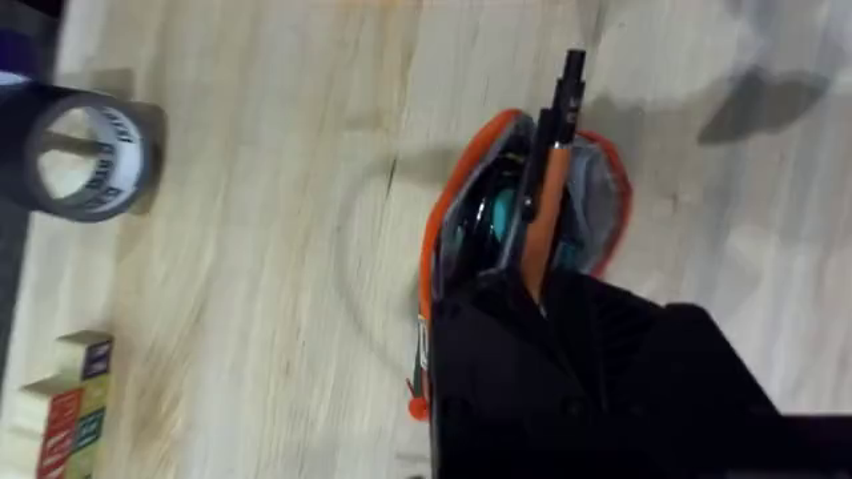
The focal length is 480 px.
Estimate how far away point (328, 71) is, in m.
0.388
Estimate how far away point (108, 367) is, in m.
0.418
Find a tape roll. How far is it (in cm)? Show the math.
Pixel: (36, 104)
Opposite edges: (58, 215), (82, 91)
Apparent size = √((82 - 58)² + (215 - 91)²) = 126 px
Real size ≈ 8.6 cm
Depth = focal length × real size / apparent size = 480 × 8.6 / 126 = 32.8 cm
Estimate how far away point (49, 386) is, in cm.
37.8
